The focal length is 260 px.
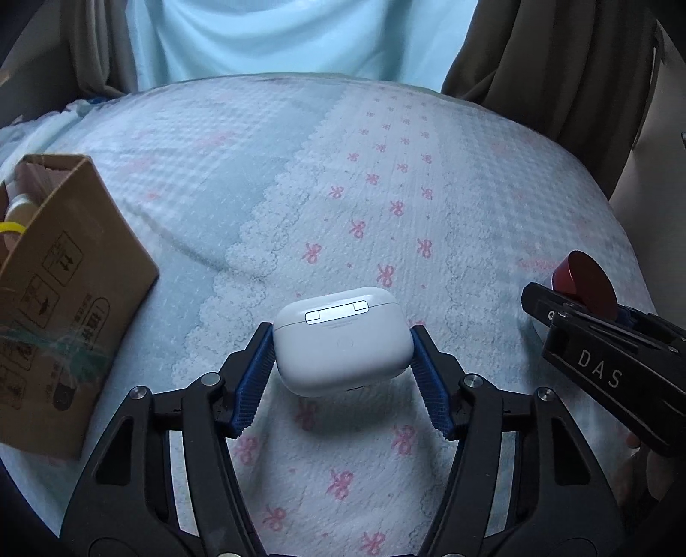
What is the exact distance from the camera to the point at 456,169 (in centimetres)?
23.6

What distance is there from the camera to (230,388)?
0.225 feet

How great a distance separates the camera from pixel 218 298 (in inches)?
5.63

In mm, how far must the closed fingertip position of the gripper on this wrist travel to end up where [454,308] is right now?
68

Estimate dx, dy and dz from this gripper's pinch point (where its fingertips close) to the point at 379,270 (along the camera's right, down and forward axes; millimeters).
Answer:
(22, -30, 29)

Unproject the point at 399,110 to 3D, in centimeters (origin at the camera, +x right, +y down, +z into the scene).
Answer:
(8.0, -21.4, 32.2)

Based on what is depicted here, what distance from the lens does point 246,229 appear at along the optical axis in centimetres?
17.4

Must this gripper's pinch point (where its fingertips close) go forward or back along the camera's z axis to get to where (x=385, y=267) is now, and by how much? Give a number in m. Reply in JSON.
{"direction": "forward", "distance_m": 0.031}

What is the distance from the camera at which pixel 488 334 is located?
0.443 ft

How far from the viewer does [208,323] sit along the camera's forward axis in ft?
0.44

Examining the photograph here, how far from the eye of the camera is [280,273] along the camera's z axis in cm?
15.5

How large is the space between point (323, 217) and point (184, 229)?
0.11m

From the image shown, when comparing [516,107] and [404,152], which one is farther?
[516,107]

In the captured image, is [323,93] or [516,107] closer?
[323,93]

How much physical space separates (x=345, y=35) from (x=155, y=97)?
532 millimetres

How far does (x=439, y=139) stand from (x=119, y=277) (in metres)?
0.34

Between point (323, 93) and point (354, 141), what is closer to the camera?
point (354, 141)

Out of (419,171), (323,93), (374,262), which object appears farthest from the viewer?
(323,93)

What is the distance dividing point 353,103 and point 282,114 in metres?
0.10

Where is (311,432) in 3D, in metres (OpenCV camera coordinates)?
(-0.015, 0.080, 0.104)

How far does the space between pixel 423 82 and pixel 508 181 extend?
1.847ft

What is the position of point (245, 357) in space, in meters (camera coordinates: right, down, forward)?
(-0.035, 0.034, 0.085)

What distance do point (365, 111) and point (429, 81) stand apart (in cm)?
47.3

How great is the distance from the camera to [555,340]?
7.5cm

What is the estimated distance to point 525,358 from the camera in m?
0.12

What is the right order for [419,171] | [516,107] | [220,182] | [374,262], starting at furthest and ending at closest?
[516,107] → [419,171] → [220,182] → [374,262]

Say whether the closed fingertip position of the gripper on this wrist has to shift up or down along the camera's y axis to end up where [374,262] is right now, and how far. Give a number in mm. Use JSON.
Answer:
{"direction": "up", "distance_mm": 34}
